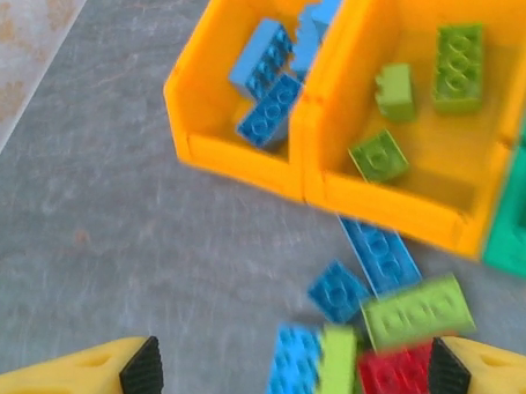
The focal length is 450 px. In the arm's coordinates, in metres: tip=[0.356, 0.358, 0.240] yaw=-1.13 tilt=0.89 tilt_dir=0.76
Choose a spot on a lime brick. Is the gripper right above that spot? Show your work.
Lime brick: pixel (417, 311)
Spot straight below the gripper: (417, 362)
Offset right in the image ≈ 0.002 m
Offset up in the image ≈ 0.031 m
Image right, in the arm's axes = (cos(yaw), sin(yaw)) = (cos(-1.13), sin(-1.13)) = (0.427, -0.904)
Image up, in the arm's axes = (-sin(yaw), cos(yaw)) = (0.904, 0.427)
Move = offset right * image right + offset up * image up = 0.002 * (0.427, -0.904) + 0.031 * (0.904, 0.427) = (0.029, 0.011) m
Goal = tip + move = (0.356, 0.358) + (0.029, 0.011) = (0.385, 0.369) m
Distance to move = sqrt(0.029^2 + 0.011^2) = 0.031 m
Lined up (within 0.02 m)? 0.031 >= 0.02, so no
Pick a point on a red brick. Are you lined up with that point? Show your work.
Red brick: pixel (394, 371)
Spot straight below the gripper: (417, 362)
Offset right in the image ≈ -0.014 m
Offset up in the image ≈ -0.004 m
Image right, in the arm's axes = (cos(yaw), sin(yaw)) = (cos(-1.13), sin(-1.13)) = (0.427, -0.904)
Image up, in the arm's axes = (-sin(yaw), cos(yaw)) = (0.904, 0.427)
Move = offset right * image right + offset up * image up = -0.014 * (0.427, -0.904) + (-0.004) * (0.904, 0.427) = (-0.010, 0.011) m
Goal = tip + move = (0.356, 0.358) + (-0.010, 0.011) = (0.346, 0.369) m
Distance to move = sqrt((-0.010)^2 + 0.011^2) = 0.015 m
Lined up (within 0.02 m)? 0.015 < 0.02, so yes
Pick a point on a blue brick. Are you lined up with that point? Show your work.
Blue brick: pixel (295, 374)
Spot straight below the gripper: (417, 362)
Offset right in the image ≈ -0.079 m
Offset up in the image ≈ -0.007 m
Image right, in the arm's axes = (cos(yaw), sin(yaw)) = (cos(-1.13), sin(-1.13)) = (0.427, -0.904)
Image up, in the arm's axes = (-sin(yaw), cos(yaw)) = (0.904, 0.427)
Move = offset right * image right + offset up * image up = -0.079 * (0.427, -0.904) + (-0.007) * (0.904, 0.427) = (-0.040, 0.068) m
Goal = tip + move = (0.356, 0.358) + (-0.040, 0.068) = (0.316, 0.426) m
Distance to move = sqrt((-0.040)^2 + 0.068^2) = 0.079 m
Lined up (within 0.02 m)? 0.079 >= 0.02, so no
